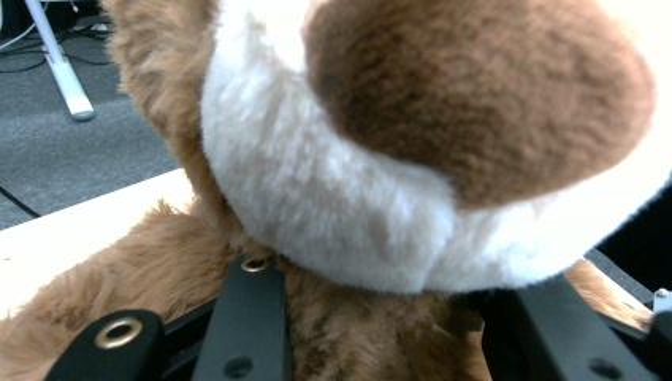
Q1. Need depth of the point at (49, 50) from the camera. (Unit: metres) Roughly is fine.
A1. About 1.29 metres.

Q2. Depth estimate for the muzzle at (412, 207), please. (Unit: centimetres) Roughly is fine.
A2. About 6 centimetres.

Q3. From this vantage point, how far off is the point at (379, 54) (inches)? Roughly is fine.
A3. About 2 inches.

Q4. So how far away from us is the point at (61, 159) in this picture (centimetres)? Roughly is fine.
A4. About 109 centimetres.

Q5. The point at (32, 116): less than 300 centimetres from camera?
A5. Yes.

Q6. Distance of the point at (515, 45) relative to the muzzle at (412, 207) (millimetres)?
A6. About 28 millimetres.

